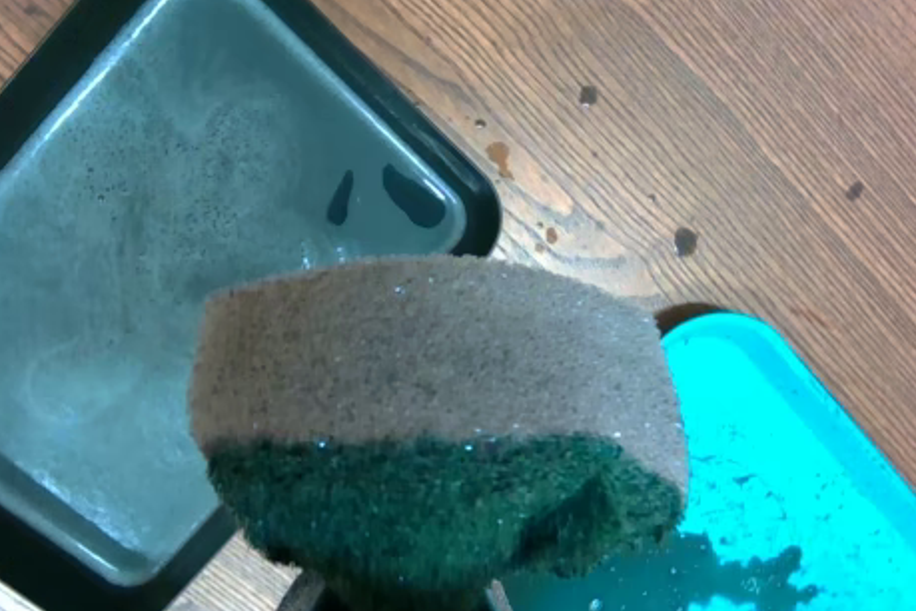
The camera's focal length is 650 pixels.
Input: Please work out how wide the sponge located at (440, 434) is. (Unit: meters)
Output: I'd put it at 0.053 m.
